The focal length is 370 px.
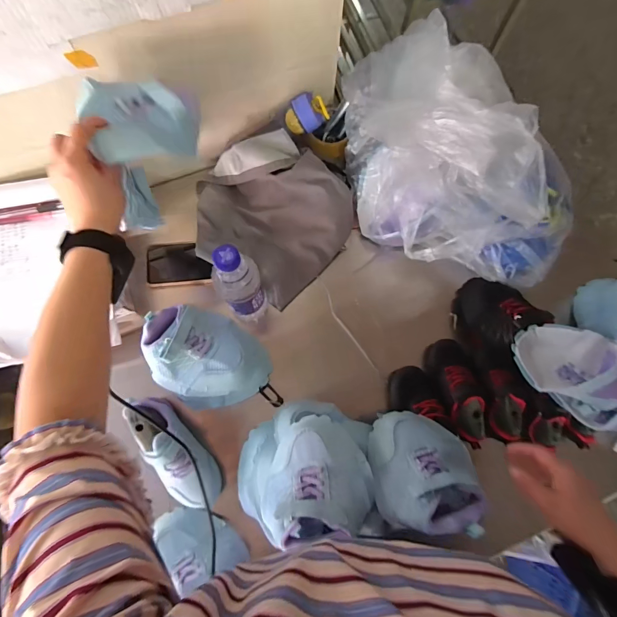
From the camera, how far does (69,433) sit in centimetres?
28.2

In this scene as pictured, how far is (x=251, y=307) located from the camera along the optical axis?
55.4 cm

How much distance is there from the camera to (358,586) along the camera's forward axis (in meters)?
0.268

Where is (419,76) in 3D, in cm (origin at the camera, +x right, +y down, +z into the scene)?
(15.1, -31.7, 50.1)

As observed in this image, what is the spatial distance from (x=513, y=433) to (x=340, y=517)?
299 millimetres

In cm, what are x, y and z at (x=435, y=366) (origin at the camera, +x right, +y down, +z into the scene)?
(20.2, 9.3, 58.2)

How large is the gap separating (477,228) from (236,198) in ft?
1.346

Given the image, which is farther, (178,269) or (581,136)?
(581,136)

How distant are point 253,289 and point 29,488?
12.49 inches

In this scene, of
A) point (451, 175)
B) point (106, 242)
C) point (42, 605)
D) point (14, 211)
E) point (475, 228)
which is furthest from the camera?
point (14, 211)

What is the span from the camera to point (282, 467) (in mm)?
478

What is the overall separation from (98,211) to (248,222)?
0.303 m

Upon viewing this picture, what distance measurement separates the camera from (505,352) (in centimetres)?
56.2

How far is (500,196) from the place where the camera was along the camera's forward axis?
458 millimetres

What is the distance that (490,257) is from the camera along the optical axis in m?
0.625

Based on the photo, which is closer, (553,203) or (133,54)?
(133,54)

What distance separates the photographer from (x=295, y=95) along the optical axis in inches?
24.34

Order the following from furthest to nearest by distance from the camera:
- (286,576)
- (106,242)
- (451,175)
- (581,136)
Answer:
(581,136), (451,175), (106,242), (286,576)

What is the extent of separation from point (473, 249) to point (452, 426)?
0.892 feet

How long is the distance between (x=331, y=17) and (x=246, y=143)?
0.709 ft

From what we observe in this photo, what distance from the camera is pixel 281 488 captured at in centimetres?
46.3

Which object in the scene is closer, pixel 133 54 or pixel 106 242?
pixel 106 242

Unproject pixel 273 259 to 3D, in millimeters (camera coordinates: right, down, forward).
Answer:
(-62, -88, 656)
